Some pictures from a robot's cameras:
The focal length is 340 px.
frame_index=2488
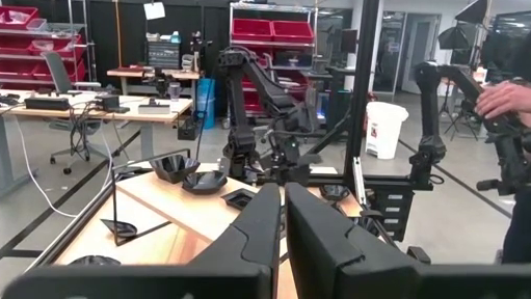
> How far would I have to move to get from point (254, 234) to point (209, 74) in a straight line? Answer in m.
4.60 meters.
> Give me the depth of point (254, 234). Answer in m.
0.07 meters.
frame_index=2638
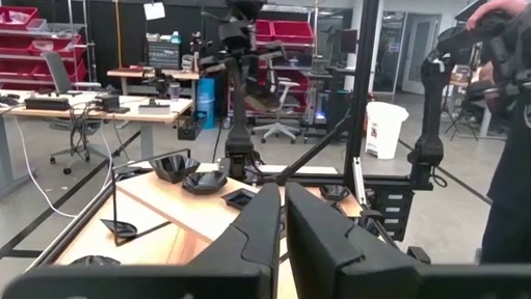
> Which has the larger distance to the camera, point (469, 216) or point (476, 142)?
Point (476, 142).
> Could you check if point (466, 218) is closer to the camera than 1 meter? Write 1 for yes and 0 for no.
0
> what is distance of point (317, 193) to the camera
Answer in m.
1.05 meters.
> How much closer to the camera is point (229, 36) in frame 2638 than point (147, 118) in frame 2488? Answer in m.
1.39 meters.
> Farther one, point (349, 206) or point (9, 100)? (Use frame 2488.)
Point (9, 100).
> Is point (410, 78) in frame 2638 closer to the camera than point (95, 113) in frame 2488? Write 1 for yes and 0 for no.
0
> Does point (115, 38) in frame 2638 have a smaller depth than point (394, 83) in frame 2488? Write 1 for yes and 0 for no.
1
